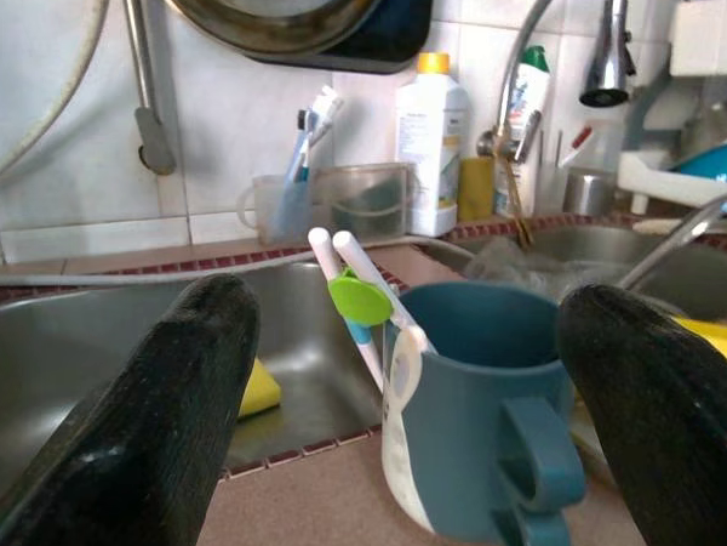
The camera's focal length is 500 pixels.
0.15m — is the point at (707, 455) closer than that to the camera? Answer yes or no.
Yes
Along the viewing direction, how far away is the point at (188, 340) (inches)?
2.9in
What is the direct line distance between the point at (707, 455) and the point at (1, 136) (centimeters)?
61.0cm
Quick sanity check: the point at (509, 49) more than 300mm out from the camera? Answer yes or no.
Yes
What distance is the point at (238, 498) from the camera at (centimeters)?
23.1cm
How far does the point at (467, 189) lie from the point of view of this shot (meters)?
0.722m
